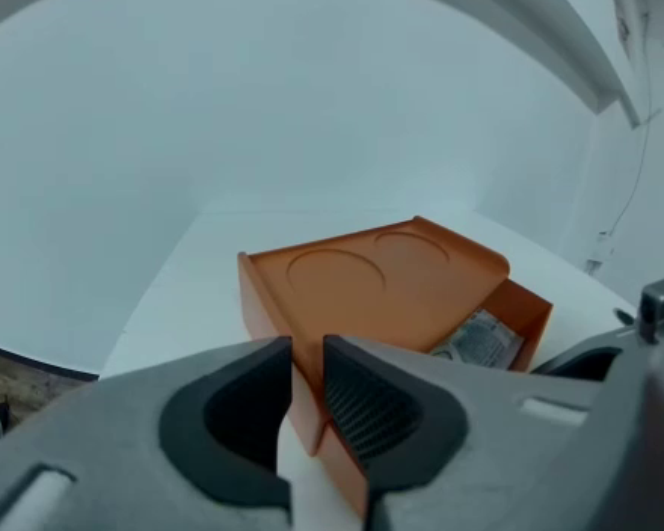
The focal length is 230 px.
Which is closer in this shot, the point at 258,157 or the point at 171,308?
the point at 171,308

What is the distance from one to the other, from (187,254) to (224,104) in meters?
0.304

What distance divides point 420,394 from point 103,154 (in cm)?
63.1

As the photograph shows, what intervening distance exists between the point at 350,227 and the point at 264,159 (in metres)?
0.236

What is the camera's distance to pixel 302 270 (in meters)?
0.175

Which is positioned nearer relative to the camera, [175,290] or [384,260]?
[384,260]

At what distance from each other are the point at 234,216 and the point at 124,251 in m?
0.320

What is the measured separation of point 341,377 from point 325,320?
0.055 meters

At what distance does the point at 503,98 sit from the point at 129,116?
38.85 inches

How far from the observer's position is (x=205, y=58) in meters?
0.286

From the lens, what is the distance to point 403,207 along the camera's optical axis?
0.599 metres

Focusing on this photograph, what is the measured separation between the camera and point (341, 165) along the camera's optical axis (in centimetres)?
49.0

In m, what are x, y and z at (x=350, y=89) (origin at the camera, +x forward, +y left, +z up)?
(0.400, -0.048, 0.373)

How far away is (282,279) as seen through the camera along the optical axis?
0.163 metres

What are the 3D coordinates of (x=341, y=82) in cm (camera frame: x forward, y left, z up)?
(38.6, -2.9, 38.3)

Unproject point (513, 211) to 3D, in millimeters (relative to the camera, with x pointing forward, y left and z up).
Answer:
(750, -709, 182)

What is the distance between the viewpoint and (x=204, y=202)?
17.57 inches

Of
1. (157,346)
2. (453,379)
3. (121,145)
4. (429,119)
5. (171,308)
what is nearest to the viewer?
(453,379)

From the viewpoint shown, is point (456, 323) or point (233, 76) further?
point (233, 76)

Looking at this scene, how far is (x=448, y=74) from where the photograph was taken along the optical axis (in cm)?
42.5

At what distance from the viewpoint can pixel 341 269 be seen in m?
0.184

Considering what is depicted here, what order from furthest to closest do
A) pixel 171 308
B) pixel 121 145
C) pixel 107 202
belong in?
pixel 107 202 > pixel 121 145 > pixel 171 308

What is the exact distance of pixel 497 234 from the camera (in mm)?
532
